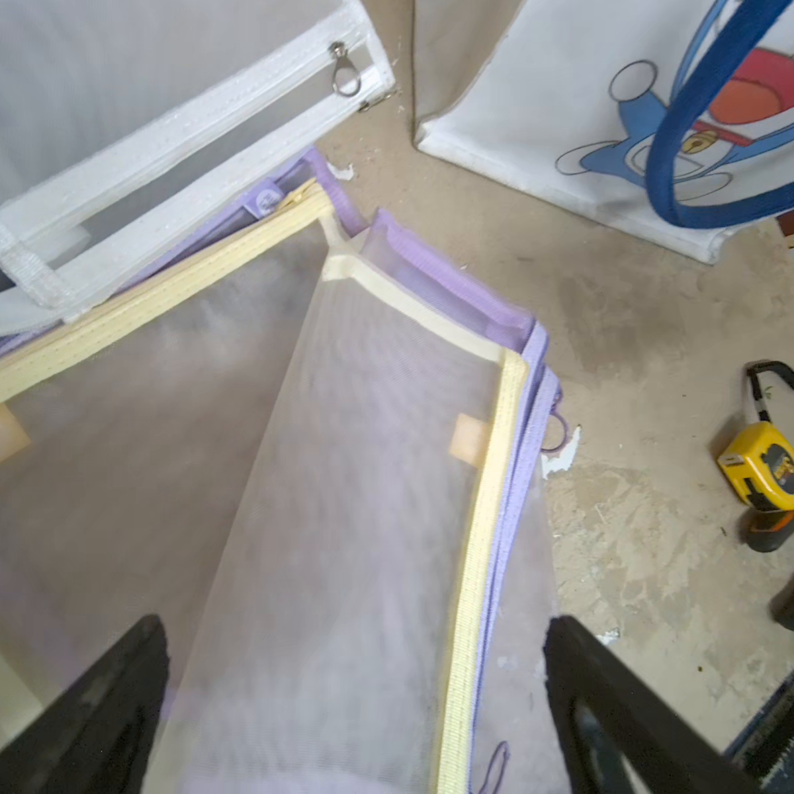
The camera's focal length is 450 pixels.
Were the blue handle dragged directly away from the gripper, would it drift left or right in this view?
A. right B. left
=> A. right
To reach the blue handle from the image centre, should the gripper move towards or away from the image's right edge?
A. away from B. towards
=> B. towards
